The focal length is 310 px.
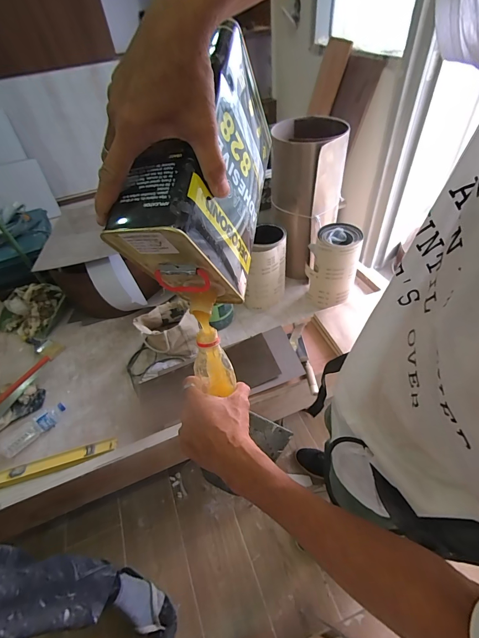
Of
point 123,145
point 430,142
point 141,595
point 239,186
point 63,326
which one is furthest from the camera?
point 430,142

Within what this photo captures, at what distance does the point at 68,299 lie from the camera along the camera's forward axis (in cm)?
144.8

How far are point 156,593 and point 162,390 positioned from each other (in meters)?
0.65

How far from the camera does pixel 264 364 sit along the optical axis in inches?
42.93

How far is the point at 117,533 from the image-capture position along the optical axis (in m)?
1.20

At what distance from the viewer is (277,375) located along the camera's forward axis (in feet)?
3.45

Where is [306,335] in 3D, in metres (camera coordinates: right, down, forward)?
(0.250, 0.063, 1.167)

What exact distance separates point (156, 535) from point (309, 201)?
136.5 cm

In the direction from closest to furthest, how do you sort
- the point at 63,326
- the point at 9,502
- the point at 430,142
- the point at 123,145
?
the point at 123,145
the point at 9,502
the point at 63,326
the point at 430,142

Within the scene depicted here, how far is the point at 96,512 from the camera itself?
1243mm

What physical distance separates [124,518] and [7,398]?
2.043ft

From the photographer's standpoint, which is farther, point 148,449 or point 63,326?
point 63,326

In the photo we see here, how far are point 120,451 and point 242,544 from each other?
56.5cm

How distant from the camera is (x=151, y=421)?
3.497ft

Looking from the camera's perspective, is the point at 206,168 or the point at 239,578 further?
the point at 239,578

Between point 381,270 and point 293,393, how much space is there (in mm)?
1381

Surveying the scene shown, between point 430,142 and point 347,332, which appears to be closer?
point 347,332

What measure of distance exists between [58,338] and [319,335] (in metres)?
1.11

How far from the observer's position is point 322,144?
1074mm

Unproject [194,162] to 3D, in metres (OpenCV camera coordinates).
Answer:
(-0.038, -0.133, 0.267)

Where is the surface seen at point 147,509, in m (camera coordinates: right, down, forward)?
(-0.354, 0.737, 1.213)

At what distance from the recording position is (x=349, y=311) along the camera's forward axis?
3.836 feet

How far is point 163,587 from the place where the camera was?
104.0 cm
